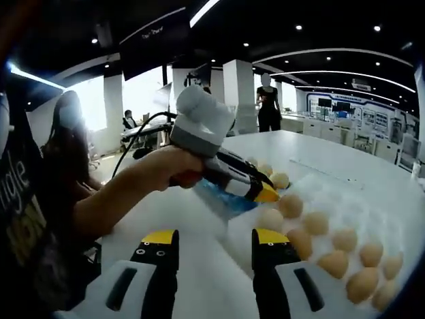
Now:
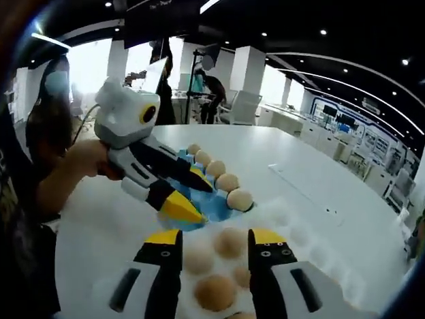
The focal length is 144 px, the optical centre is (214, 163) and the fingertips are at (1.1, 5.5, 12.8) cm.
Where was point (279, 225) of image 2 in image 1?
[316, 191]
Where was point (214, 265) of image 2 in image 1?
[286, 226]
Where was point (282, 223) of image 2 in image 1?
[317, 189]
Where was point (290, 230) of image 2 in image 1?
[326, 192]
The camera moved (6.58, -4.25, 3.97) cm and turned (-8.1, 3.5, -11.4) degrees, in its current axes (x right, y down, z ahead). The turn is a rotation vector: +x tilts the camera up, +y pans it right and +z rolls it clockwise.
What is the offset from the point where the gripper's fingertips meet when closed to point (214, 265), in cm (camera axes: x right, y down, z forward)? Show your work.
Same point in image 1: (286, 226)
Lens distortion: too large to triangulate
Depth: about 13.3 cm
Right of the camera: about 0.0 cm
Down from the camera: about 11.6 cm
Offset = (right, down, depth) - fingertips = (0.0, 11.6, 13.3) - (1.1, 5.5, 12.8) = (-1.1, 6.1, 0.5) cm
Is that point where the fingertips would close? no
